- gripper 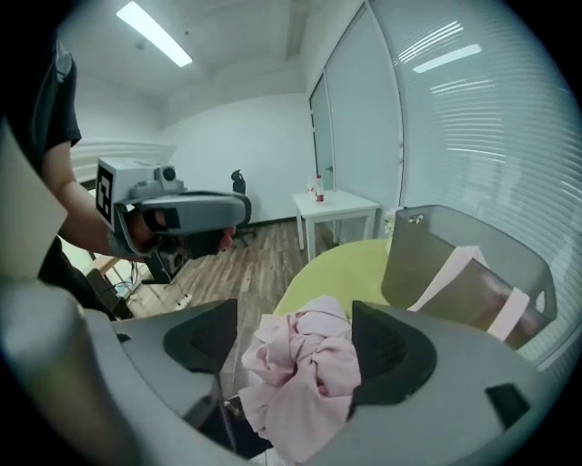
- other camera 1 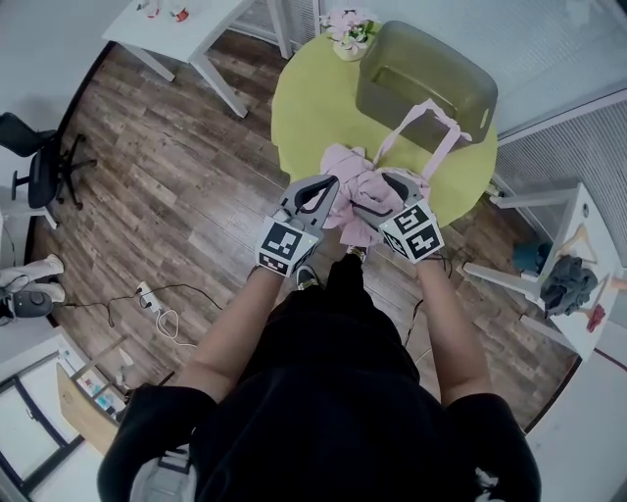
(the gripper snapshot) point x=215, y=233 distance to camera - 0.16 metres
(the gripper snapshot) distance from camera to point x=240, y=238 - 2.21 metres
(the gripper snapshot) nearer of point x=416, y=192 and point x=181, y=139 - point x=416, y=192
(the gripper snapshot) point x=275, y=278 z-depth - 1.44 metres
